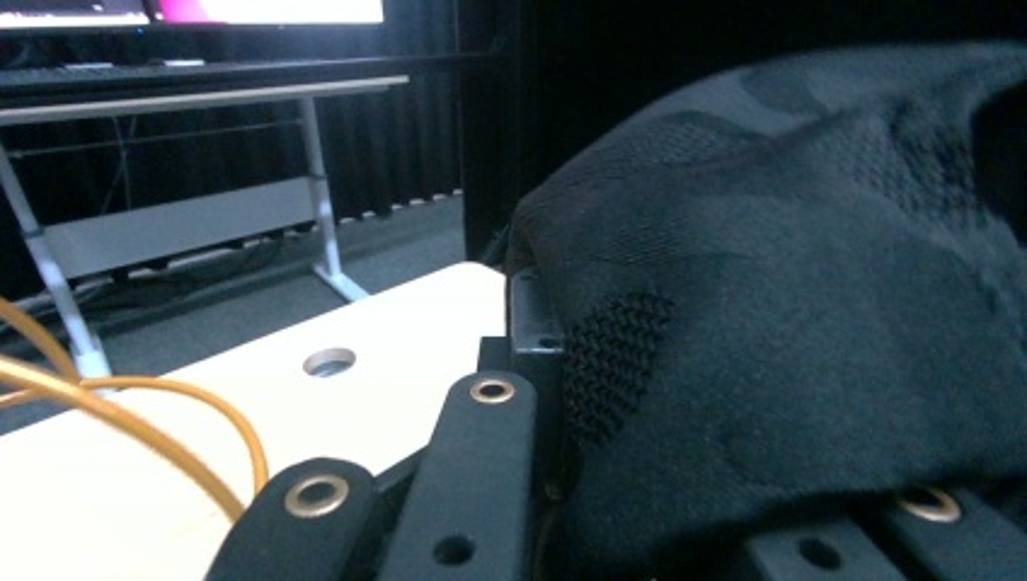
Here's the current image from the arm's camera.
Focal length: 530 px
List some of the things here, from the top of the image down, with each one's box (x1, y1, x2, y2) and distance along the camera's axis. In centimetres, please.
1. black curtain: [0, 0, 460, 298], 244.1 cm
2. desk with metal legs: [0, 75, 407, 375], 143.9 cm

